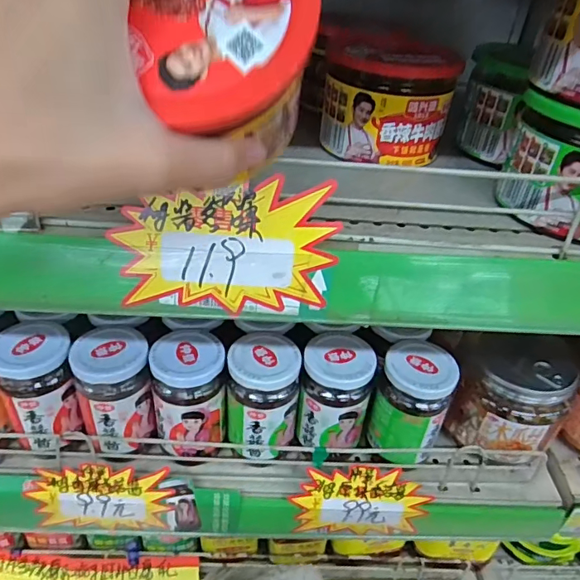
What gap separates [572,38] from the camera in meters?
0.265

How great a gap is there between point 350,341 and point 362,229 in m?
0.141

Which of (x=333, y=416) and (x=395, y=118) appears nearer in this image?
(x=395, y=118)

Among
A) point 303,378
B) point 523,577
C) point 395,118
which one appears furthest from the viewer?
point 523,577

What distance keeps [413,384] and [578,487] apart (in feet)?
0.712

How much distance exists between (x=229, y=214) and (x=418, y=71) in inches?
7.30

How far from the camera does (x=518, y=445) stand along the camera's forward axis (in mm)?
430

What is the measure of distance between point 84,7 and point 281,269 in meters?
0.150

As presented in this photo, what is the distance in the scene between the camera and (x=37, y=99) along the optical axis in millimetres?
150

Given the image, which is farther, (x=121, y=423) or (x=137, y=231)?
(x=121, y=423)

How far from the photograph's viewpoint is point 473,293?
276mm

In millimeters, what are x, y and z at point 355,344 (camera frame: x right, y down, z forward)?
(56, 46, 415)

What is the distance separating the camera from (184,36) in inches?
7.03

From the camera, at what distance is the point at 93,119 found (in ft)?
0.521

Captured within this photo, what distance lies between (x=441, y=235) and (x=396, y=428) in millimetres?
188

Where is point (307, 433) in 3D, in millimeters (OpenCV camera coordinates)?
(16, 126, 427)

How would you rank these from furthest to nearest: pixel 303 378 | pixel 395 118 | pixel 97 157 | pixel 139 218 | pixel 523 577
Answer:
pixel 523 577
pixel 303 378
pixel 395 118
pixel 139 218
pixel 97 157

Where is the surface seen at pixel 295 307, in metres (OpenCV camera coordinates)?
(0.003, 0.010, 0.274)

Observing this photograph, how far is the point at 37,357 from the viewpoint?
0.384 meters

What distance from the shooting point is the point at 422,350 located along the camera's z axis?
0.417m

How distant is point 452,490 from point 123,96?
0.418 metres

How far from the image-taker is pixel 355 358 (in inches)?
15.89

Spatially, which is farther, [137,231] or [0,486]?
[0,486]
